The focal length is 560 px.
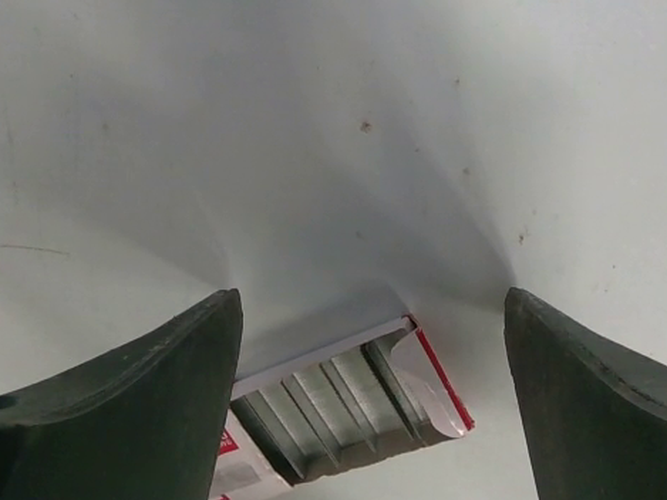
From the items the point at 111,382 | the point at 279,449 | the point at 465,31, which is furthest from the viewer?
the point at 279,449

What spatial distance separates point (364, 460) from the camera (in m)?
0.167

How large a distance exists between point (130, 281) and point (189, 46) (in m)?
0.066

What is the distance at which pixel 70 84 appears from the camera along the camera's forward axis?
135 millimetres

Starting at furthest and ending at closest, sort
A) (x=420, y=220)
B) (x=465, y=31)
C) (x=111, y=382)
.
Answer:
(x=420, y=220)
(x=465, y=31)
(x=111, y=382)

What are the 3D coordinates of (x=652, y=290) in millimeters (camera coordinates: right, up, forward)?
(84, -11, 141)

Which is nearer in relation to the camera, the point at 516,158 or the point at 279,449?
the point at 516,158

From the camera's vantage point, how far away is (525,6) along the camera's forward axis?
0.114 metres

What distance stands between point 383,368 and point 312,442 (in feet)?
0.114

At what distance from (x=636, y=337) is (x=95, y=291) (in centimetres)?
15.0

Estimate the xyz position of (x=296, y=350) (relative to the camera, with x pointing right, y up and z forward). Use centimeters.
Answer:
(-1.0, -2.8, 16.0)

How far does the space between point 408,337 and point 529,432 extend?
39mm

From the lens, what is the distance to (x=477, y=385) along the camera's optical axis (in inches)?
6.26

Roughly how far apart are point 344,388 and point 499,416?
1.88 inches

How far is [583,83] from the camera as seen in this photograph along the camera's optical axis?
120 mm

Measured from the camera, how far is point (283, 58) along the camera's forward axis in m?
0.126

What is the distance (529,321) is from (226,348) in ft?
0.237

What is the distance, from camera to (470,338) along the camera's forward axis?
15.3 centimetres

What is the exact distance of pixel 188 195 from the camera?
0.143 metres

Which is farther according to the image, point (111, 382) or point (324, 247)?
point (324, 247)

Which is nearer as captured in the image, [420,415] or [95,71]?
[95,71]

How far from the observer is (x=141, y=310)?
0.160 m

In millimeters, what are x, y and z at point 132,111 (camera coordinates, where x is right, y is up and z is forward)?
(-48, 33, 136)
